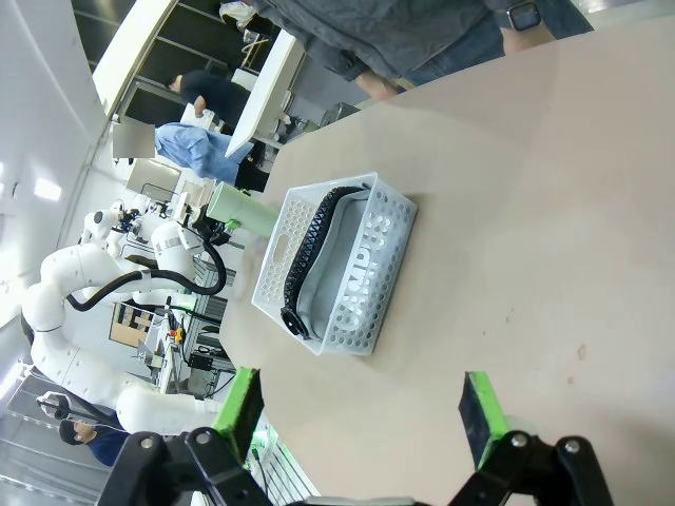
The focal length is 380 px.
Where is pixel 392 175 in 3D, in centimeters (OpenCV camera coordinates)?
(9.4, -13.7, 57.0)

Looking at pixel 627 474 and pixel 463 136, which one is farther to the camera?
pixel 463 136

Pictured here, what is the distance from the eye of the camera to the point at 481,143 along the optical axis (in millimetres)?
385

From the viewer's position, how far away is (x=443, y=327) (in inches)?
15.02

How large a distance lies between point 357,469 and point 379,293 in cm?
23.7

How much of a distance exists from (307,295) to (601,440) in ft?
1.091

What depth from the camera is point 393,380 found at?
1.446 feet

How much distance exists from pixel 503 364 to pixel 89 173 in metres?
5.469

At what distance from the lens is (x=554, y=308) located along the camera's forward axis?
0.262m

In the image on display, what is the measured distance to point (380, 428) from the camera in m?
0.437

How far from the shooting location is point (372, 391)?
18.58 inches

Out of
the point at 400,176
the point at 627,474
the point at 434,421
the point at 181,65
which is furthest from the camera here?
the point at 181,65

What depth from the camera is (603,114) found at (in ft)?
0.782

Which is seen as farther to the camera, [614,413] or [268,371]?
[268,371]

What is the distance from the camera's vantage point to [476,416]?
122mm

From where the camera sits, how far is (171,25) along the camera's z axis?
13.293 ft

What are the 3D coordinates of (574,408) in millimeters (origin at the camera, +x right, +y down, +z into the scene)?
(171, 101, 220)

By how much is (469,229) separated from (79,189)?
5.391 meters

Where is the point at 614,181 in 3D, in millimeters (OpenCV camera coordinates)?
(210, -62, 226)

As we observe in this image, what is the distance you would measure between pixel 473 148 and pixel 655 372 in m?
0.306

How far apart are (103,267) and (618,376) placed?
1051mm

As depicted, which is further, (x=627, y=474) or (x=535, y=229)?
(x=535, y=229)

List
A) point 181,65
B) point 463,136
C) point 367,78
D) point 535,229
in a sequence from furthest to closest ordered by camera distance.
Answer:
point 181,65 > point 367,78 > point 463,136 > point 535,229
